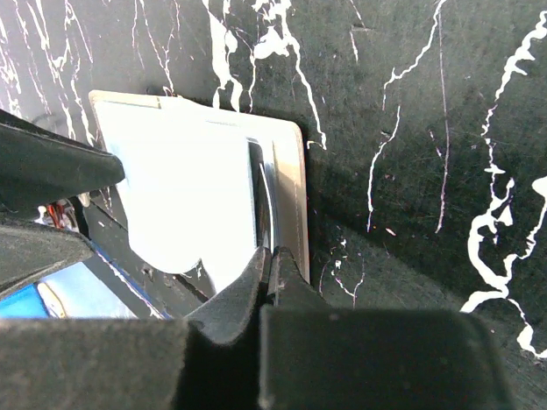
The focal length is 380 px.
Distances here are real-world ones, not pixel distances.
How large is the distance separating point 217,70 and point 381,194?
0.321 ft

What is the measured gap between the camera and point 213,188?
0.668ft

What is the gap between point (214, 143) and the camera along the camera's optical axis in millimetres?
188

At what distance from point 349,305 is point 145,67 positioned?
174 mm

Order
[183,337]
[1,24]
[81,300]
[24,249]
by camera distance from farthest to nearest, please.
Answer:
[81,300]
[1,24]
[24,249]
[183,337]

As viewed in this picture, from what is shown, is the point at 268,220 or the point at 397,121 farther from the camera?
the point at 268,220

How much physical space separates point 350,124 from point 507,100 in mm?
54

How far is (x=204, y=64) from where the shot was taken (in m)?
0.19

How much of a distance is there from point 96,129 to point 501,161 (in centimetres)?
28.3

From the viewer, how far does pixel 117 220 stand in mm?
353

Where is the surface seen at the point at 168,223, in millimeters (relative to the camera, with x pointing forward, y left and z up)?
(249, 67, -12)

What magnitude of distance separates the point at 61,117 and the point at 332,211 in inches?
11.25

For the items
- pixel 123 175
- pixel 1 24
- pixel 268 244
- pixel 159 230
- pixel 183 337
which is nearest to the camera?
pixel 183 337

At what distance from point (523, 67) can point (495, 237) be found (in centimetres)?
5.4

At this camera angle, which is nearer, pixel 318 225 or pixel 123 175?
pixel 318 225

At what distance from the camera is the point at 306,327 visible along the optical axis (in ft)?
0.11

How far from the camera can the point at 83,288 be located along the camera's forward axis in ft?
1.80

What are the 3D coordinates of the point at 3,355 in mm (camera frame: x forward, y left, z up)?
(32, 22, -12)

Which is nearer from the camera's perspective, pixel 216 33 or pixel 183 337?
pixel 183 337

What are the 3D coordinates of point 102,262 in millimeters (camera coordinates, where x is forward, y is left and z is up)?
(435, 192, -65)

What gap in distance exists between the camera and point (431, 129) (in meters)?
0.12

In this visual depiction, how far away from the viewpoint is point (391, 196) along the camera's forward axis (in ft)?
0.47

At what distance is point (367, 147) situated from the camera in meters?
0.14
